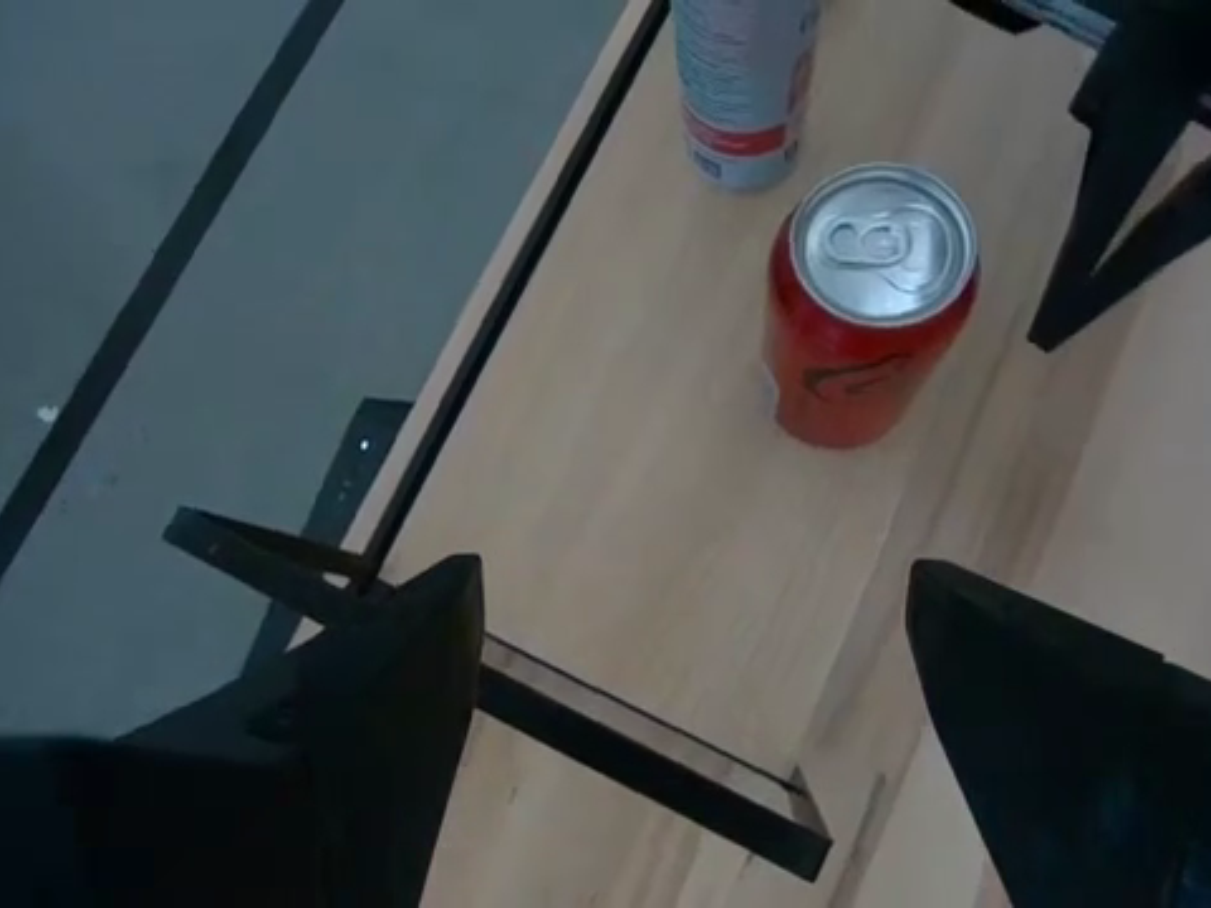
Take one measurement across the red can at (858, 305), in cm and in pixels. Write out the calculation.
True span ≈ 5.8 cm
Opposite edges: (770, 299), (966, 313)
Span in the image = sqrt((966 - 770)^2 + (313 - 299)^2) = 196 px
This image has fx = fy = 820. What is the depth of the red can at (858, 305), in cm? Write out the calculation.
Distance = focal length * true span / span in the image = 820 * 5.8 / 196 = 24.3 cm
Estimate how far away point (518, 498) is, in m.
0.361
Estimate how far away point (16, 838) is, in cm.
3.4
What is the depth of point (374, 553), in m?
0.381
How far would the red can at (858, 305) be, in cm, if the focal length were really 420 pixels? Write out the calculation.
Distance = focal length * true span / span in the image = 420 * 5.8 / 196 = 12.4 cm
